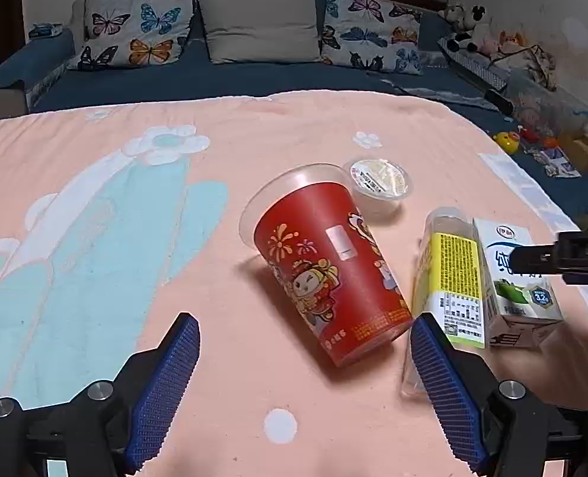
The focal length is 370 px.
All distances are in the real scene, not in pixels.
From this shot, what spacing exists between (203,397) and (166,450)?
42 millimetres

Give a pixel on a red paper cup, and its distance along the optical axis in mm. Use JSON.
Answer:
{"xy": [334, 273], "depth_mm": 207}

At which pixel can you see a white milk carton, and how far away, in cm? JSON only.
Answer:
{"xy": [517, 284], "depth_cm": 23.9}

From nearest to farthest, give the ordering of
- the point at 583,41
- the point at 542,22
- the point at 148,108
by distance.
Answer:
the point at 148,108
the point at 583,41
the point at 542,22

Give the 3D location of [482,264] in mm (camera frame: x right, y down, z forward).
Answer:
(148, 21, 261)

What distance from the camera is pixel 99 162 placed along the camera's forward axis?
14.18 inches

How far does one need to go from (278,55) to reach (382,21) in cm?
64.9

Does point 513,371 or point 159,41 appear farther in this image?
point 159,41

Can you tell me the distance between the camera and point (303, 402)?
210 millimetres

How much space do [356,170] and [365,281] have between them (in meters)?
0.16

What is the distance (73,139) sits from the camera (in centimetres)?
38.7

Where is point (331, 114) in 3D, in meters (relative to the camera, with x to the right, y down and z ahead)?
(0.053, -0.175, 0.493)

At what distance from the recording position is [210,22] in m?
1.59

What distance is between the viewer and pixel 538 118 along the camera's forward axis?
1.39 m

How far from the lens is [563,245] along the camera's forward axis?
153mm

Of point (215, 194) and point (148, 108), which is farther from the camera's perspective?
point (148, 108)

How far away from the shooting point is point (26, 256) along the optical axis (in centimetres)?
25.9

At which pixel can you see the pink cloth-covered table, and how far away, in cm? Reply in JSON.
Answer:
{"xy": [67, 249], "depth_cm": 27.3}

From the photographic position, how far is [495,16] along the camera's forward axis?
5.750 feet

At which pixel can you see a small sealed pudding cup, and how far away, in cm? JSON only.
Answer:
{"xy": [378, 184], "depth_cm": 33.2}

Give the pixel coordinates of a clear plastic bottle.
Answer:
[449, 290]

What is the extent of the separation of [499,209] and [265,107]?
334 mm
